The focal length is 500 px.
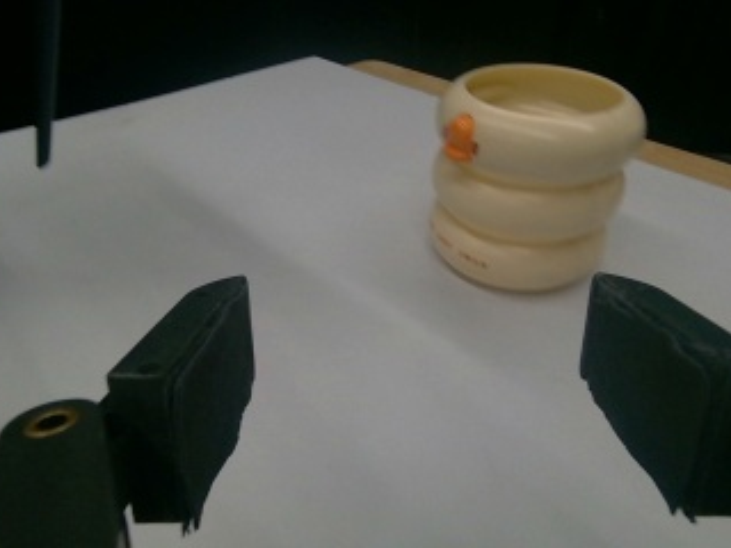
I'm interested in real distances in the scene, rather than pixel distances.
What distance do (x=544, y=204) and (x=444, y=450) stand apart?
12.4 centimetres

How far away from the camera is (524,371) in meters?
0.235

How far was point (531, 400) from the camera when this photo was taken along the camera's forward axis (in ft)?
0.728

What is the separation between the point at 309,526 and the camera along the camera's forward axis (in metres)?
0.180

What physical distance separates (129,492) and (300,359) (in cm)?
17.7

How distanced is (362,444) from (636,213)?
26.0 centimetres

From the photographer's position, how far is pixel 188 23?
3.313 feet

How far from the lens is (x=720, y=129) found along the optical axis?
5.892ft

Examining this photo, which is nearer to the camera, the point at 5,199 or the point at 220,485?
the point at 220,485

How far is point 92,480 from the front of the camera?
0.053 meters

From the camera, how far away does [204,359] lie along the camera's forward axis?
0.238 ft

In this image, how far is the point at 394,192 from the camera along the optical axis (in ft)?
1.207

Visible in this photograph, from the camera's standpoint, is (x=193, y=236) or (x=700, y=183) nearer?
(x=193, y=236)

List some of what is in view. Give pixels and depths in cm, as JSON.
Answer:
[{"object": "holder", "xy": [531, 172], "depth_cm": 22.6}]

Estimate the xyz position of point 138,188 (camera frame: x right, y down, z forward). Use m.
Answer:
(-0.171, -0.065, 0.377)

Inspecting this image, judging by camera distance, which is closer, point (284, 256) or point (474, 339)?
point (474, 339)

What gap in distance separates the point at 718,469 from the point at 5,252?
14.59 inches

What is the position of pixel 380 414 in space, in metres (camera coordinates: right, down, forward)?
(0.007, 0.061, 0.217)
